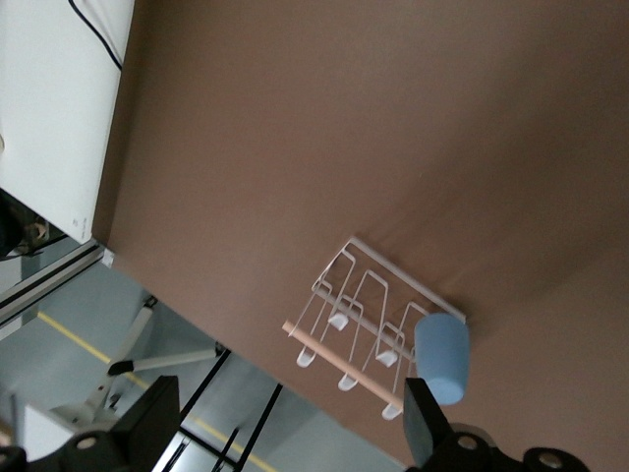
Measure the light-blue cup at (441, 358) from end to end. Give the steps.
Physical span ≈ 13.4 cm
Edges: (441, 313), (441, 404)
Apparent span = 404 − 313 = 91 px
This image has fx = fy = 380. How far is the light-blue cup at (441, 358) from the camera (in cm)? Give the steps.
Depth = focal length × physical span / apparent span = 380 × 13.4 / 91 = 56.0 cm
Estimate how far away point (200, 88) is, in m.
0.559
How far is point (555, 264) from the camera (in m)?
0.511
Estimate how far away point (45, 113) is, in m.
0.626
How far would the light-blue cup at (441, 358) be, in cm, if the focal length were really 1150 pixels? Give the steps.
Depth = focal length × physical span / apparent span = 1150 × 13.4 / 91 = 169.3 cm
